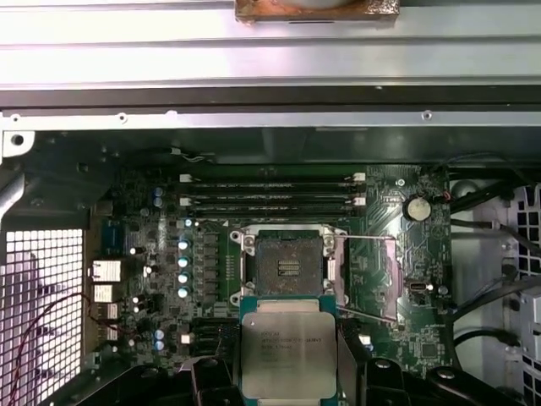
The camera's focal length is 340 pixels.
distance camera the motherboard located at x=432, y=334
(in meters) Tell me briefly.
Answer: 0.290 metres, roughly.
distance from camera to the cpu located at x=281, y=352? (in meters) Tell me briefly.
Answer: Maybe 0.150 metres.
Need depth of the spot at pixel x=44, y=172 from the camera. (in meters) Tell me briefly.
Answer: About 0.181 metres.
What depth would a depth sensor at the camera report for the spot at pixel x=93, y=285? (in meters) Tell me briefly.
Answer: 0.270 metres.
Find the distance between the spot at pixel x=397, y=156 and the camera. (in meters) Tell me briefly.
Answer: Around 0.266 metres.
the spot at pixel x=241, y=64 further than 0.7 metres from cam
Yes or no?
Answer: no
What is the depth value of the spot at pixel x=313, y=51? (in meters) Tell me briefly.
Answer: About 0.318 metres.
